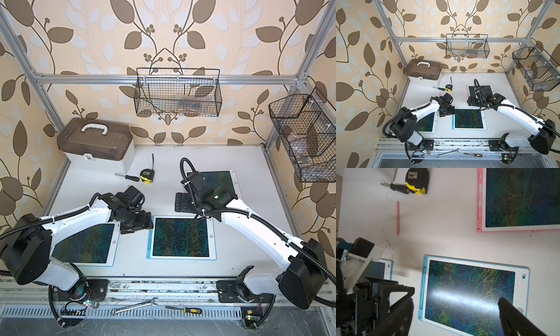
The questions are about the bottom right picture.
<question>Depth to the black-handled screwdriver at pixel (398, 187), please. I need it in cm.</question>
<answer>The camera sees the black-handled screwdriver at pixel (398, 187) at a depth of 32.8 cm.</answer>
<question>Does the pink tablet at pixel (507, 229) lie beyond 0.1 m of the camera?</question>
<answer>yes</answer>
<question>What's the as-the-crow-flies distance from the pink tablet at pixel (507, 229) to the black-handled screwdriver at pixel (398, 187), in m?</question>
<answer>The segment joining the pink tablet at pixel (507, 229) and the black-handled screwdriver at pixel (398, 187) has a length of 0.364 m.</answer>
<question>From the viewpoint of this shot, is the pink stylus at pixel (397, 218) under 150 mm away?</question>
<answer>no</answer>
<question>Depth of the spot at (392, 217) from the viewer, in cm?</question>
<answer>From the viewpoint of this photo, the spot at (392, 217) is 35.4 cm away.</answer>
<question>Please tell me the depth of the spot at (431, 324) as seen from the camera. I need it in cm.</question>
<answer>Measured from the camera, the spot at (431, 324) is 28.5 cm away.</answer>
